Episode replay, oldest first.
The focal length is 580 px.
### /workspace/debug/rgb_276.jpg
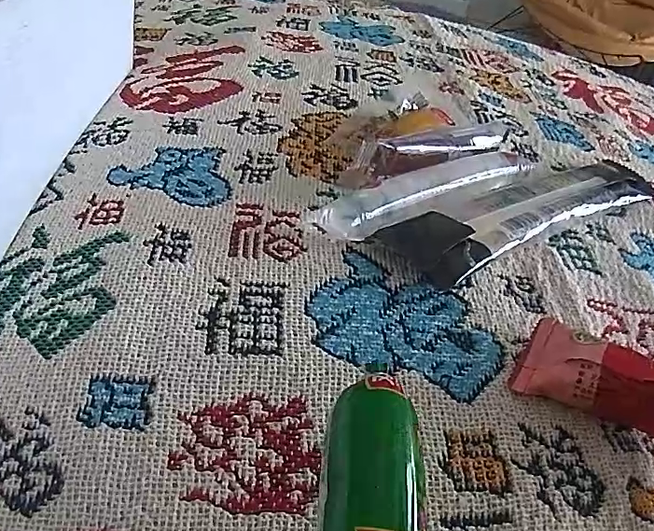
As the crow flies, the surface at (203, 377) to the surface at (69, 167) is 155 millimeters.
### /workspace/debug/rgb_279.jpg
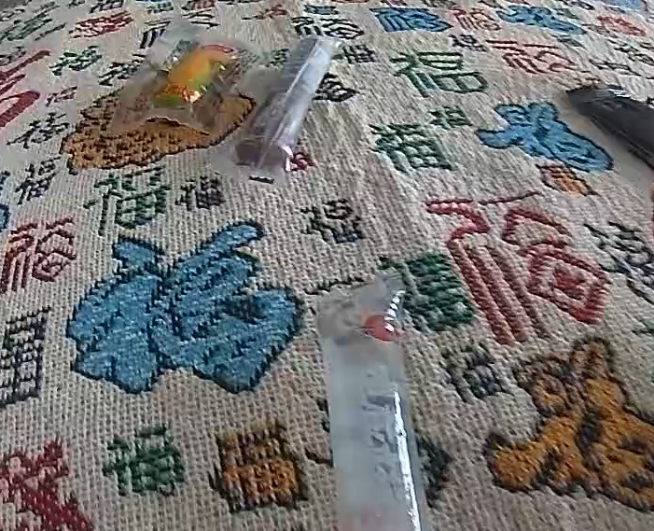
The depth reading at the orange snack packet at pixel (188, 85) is 252 millimeters.
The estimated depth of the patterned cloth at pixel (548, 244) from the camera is 196 millimeters.
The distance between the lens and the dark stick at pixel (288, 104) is 245 millimeters.
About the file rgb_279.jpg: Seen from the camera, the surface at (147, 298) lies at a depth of 182 millimeters.
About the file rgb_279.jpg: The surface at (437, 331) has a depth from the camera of 168 millimeters.
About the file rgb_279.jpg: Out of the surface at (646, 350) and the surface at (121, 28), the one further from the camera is the surface at (121, 28).
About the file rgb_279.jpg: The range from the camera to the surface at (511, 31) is 347 millimeters.
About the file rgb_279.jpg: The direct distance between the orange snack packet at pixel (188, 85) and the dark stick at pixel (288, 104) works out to 48 millimeters.
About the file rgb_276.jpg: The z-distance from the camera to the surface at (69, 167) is 271 millimeters.
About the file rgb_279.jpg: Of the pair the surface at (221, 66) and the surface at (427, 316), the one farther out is the surface at (221, 66).
